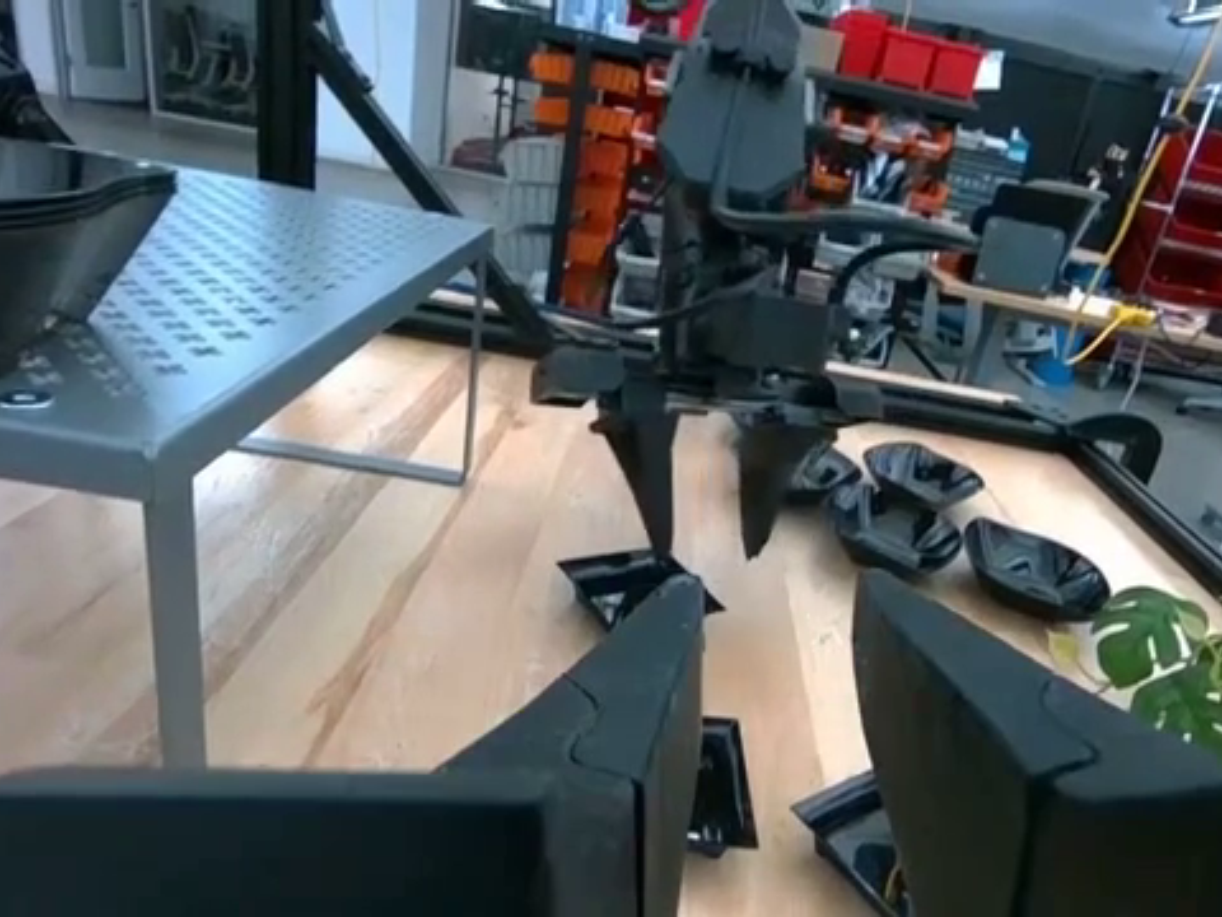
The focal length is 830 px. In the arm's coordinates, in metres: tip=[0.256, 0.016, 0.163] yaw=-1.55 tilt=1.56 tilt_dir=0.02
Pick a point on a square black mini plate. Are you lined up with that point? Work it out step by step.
Square black mini plate: at (617, 582)
Going straight down, the gripper lands: below the picture
Gap right in the picture ≈ -0.022 m
Gap up in the picture ≈ 0.267 m
Picture right, in the arm's axes = (cos(yaw), sin(yaw)) = (cos(-1.55), sin(-1.55)) = (0.021, -1.000)
Picture up, in the arm's axes = (-sin(yaw), cos(yaw)) = (1.000, 0.021)
Move = gap right * picture right + gap up * picture up = -0.022 * (0.021, -1.000) + 0.267 * (1.000, 0.021) = (0.267, 0.028) m
Target = tip + move = (0.256, 0.016) + (0.267, 0.028) = (0.523, 0.044) m
Length of the move = sqrt(0.267^2 + 0.028^2) = 0.268 m
Lined up (within 0.02 m)? 0.268 >= 0.02, so no
